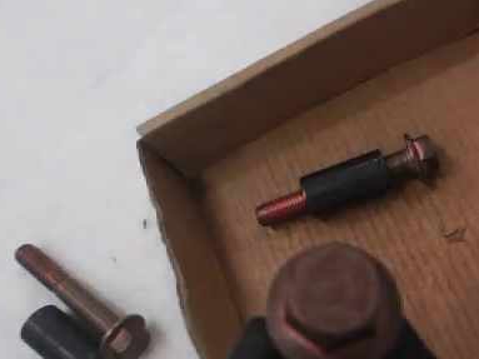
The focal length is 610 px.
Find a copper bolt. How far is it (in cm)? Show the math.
Pixel: (335, 319)
Opposite edges: (268, 308), (400, 308)
Apparent size = 400 − 268 = 132 px
Actual size ≈ 1.9 cm
Depth = focal length × actual size ÷ apparent size = 610 × 1.9 ÷ 132 = 8.8 cm
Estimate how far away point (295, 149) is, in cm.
26.1
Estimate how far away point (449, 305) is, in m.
0.23
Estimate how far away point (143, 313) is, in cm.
25.4
